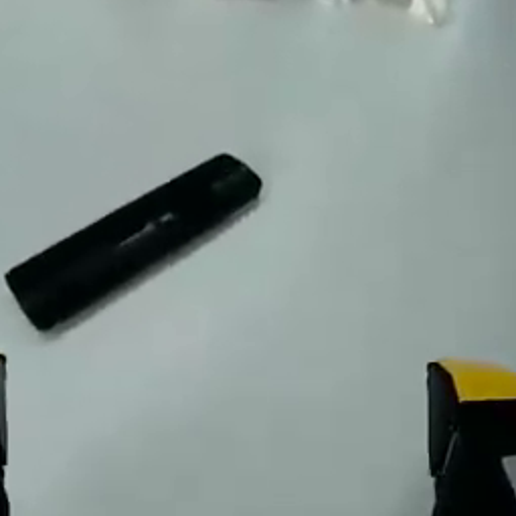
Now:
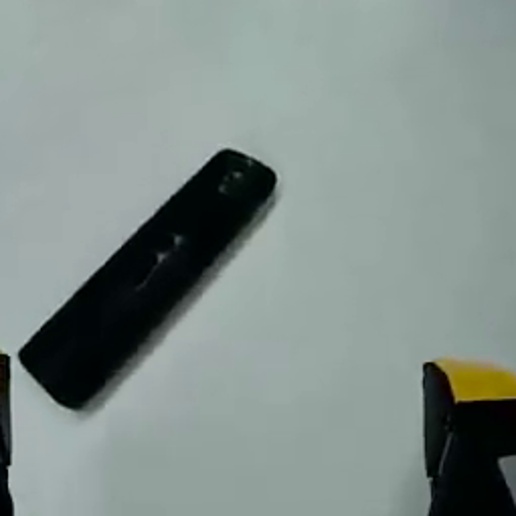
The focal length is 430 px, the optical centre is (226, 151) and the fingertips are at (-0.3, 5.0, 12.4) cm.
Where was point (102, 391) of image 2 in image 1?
[72, 318]
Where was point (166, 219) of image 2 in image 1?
[161, 197]
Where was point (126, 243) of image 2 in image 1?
[123, 207]
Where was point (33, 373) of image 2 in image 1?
[16, 294]
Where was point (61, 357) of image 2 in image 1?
[45, 288]
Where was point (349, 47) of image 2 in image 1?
[359, 94]
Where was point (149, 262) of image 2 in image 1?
[138, 226]
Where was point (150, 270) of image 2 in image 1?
[138, 232]
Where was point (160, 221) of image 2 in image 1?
[155, 197]
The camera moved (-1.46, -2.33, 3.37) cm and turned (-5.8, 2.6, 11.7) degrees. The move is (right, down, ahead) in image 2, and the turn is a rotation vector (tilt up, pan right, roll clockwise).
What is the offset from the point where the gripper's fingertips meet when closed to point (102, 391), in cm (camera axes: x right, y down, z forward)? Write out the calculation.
Match in image 1: (72, 318)
Lens distortion: too large to triangulate
Depth by eye ≈ 15.6 cm
Right of the camera ≈ -5.3 cm
Down from the camera ≈ 10.2 cm
From the fingertips = (right, down, depth) − fingertips = (-5.3, 10.2, 15.6) − (-0.3, 5.0, 12.4) = (-5.0, 5.2, 3.2) cm
If I closed now, would that point be between the fingertips? no
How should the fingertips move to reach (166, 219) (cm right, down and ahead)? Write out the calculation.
Match in image 1: (161, 197)
Lens distortion: small
With the camera's turn undone = (161, 197) rotated by (5.8, -2.6, -11.7) degrees = (148, 168)
Disparity in y = 168 − 219 = -51 px
Pixels from centre = 168 − 151 = 17 px
Depth = (focal length × move down − pixels from centre × move ahead) ÷ disparity = (430 × (-2.33) − 17 × 3.37) ÷ (-51) = (-1001.9 − 57.29) ÷ (-51) = -1059.19 ÷ (-51) = 20.8 cm
Right of the camera = (x − centre x) × depth ÷ focal length = (166 − 226) × 20.8 ÷ 430 = -2.9 cm
Down from the camera = (y − centre y) × depth ÷ focal length = (219 − 151) × 20.8 ÷ 430 = 3.3 cm
From the fingertips = (right, down, depth) − fingertips = (-2.9, 3.3, 20.8) − (-0.3, 5.0, 12.4) = (-2.6, -1.7, 8.4) cm
If I closed now, would that point be between the fingertips? no
